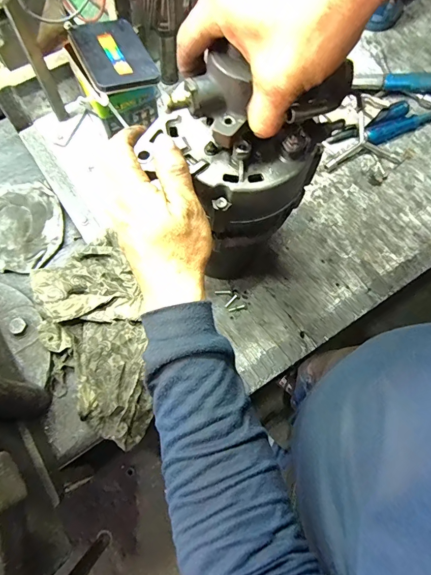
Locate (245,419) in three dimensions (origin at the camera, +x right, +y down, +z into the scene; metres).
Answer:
(0.024, 0.105, 0.290)

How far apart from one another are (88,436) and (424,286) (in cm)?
149.0

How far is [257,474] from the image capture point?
27.2cm

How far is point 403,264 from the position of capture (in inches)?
22.24

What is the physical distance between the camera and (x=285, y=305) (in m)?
0.534

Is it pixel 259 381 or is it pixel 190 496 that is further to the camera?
pixel 259 381

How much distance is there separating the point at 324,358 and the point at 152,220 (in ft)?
2.134

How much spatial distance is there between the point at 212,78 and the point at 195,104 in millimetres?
21

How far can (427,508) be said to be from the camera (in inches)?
8.20

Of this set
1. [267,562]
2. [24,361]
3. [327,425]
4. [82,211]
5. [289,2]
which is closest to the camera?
[289,2]

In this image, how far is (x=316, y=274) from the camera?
55.2 centimetres

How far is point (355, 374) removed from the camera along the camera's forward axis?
33.6cm

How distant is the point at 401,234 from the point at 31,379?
583mm

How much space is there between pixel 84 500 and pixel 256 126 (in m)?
1.252

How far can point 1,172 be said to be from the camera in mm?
630

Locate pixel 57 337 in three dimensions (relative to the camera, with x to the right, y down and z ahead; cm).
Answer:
(-21.7, 6.8, 48.5)

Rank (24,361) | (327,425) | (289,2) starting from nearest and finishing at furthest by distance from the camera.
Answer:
(289,2)
(327,425)
(24,361)

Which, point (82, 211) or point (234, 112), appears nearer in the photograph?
point (234, 112)

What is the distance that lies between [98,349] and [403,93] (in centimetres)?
66.2

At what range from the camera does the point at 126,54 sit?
1.679ft

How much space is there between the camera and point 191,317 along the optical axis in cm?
28.5

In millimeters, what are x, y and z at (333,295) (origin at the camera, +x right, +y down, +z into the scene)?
(173, 12, 544)

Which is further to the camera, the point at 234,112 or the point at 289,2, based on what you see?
the point at 234,112
